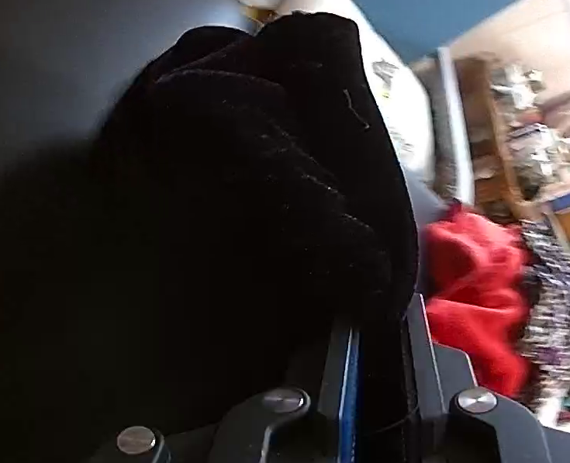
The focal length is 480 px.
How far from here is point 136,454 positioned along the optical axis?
0.238 ft

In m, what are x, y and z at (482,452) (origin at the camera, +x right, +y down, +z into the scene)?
(0.031, 0.038, 0.070)

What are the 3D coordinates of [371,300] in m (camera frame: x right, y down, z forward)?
(0.021, 0.018, 0.120)

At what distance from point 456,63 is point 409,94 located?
67.4 cm

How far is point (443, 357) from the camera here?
95 millimetres

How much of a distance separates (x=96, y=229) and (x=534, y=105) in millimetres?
1794

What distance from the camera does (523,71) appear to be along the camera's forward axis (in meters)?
1.476

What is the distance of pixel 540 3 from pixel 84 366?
155.4 cm

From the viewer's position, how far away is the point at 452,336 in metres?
0.544

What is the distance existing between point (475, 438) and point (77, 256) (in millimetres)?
243

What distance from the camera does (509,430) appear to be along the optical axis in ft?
0.221

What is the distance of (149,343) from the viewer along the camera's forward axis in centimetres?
27.6

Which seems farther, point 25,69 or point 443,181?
point 443,181

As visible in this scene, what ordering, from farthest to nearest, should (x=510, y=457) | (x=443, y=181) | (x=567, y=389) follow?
(x=443, y=181), (x=567, y=389), (x=510, y=457)

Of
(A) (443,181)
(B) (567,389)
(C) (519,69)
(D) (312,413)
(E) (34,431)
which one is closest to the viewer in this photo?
(D) (312,413)

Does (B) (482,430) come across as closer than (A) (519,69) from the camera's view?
Yes

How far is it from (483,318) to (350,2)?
0.673 meters

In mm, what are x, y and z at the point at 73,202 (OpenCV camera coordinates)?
(-128, -14, 268)

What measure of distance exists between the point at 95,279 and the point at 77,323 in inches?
1.13

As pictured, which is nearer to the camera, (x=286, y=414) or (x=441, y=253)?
(x=286, y=414)

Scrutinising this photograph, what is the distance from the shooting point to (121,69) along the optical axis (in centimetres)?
31.9

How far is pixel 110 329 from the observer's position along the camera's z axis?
0.263 metres

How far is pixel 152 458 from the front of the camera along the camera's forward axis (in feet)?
0.235
